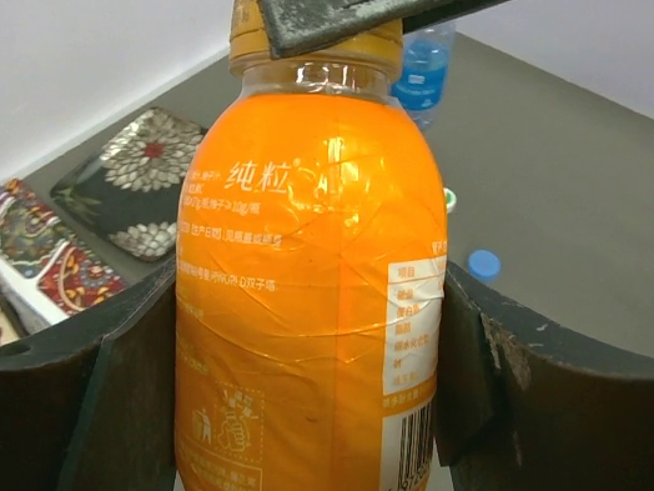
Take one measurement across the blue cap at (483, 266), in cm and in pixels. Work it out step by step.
True size ≈ 3.5 cm
Endpoints: (468, 266), (501, 266)
Apparent size = 501 - 468 = 33 px
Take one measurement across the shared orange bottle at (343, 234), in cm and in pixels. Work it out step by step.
True size ≈ 5.6 cm
Endpoints: (179, 232), (446, 236)
Apparent size = sqrt((446 - 179)^2 + (236 - 232)^2) = 267 px
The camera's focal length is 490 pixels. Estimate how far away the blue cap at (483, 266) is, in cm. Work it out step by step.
Depth = focal length * true size / apparent size = 490 * 3.5 / 33 = 52.0 cm
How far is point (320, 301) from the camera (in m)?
0.087
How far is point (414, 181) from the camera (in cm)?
9.7
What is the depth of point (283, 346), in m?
0.088
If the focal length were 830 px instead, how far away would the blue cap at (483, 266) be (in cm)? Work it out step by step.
Depth = focal length * true size / apparent size = 830 * 3.5 / 33 = 88.0 cm
